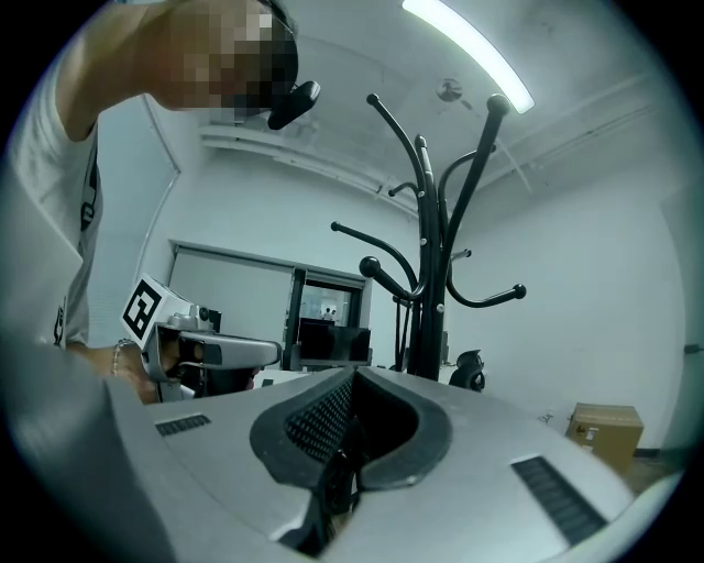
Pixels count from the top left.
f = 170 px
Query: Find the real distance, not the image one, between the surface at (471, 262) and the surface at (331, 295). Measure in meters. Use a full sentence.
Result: As the crow flies, the surface at (471, 262) to the surface at (331, 295) is 2.10 meters.
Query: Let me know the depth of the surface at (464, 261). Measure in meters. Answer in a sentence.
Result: The distance between the camera and the surface at (464, 261) comes out to 2.31 meters.
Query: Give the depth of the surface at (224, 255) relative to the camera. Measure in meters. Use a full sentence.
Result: Along the camera's viewing axis, the surface at (224, 255) is 1.45 meters out.
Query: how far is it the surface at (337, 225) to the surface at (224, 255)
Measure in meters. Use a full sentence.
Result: The direct distance between the surface at (337, 225) and the surface at (224, 255) works out to 1.71 meters.
